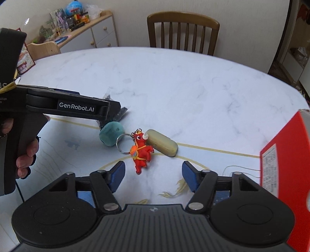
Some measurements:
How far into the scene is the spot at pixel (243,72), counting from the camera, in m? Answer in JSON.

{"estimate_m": 0.316}

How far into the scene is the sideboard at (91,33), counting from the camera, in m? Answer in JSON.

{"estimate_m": 0.657}

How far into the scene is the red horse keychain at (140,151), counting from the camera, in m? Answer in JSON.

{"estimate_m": 0.185}

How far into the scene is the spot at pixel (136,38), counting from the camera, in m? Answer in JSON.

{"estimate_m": 0.952}

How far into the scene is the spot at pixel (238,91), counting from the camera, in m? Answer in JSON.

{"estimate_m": 0.272}

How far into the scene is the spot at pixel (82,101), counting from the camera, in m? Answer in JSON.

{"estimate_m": 0.120}

